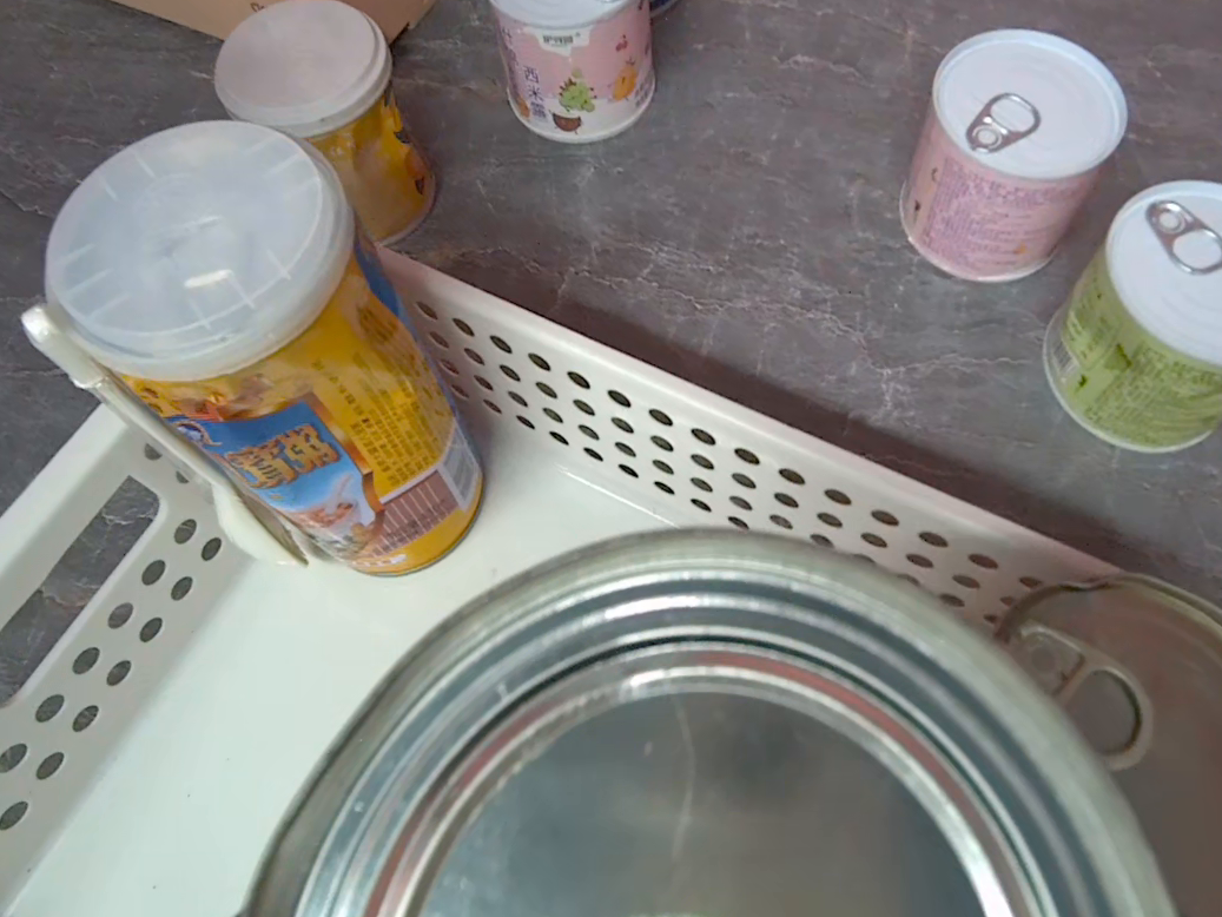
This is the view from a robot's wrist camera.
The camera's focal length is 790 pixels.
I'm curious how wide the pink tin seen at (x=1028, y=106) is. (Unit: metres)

0.069 m

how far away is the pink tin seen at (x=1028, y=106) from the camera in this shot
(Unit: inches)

12.4 in

